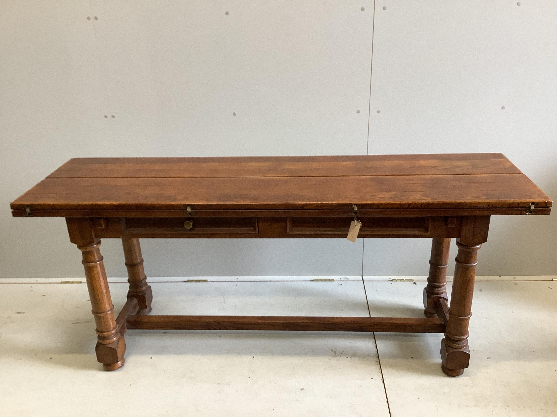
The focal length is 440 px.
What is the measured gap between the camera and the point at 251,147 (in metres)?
2.54

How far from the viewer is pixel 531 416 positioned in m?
1.80

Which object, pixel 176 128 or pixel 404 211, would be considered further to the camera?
pixel 176 128

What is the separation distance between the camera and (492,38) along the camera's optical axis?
2287 millimetres

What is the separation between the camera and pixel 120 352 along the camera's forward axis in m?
2.12

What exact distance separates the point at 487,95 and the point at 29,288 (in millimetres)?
2992

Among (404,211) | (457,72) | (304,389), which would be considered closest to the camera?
(404,211)

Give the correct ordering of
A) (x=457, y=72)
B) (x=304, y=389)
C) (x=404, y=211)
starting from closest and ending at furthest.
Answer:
1. (x=404, y=211)
2. (x=304, y=389)
3. (x=457, y=72)

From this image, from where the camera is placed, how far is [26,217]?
257 cm

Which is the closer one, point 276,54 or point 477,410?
point 477,410

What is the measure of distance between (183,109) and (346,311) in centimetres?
147

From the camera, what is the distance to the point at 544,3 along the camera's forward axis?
222 centimetres

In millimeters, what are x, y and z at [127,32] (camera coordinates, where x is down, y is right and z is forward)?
(-939, -804, 2350)

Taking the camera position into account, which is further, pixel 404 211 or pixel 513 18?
pixel 513 18

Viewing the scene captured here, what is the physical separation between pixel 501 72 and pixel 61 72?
94.3 inches

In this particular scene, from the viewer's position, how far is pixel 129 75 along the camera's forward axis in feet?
7.97

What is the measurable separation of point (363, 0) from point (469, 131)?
36.3 inches

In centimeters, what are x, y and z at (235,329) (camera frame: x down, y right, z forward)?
(61, -21, 221)

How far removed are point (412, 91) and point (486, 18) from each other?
1.63 feet

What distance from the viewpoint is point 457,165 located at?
2.01 m

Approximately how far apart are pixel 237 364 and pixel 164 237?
74cm

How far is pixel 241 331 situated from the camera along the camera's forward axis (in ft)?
7.76

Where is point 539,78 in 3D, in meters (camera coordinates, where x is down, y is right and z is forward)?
(-0.69, 1.39, 2.35)
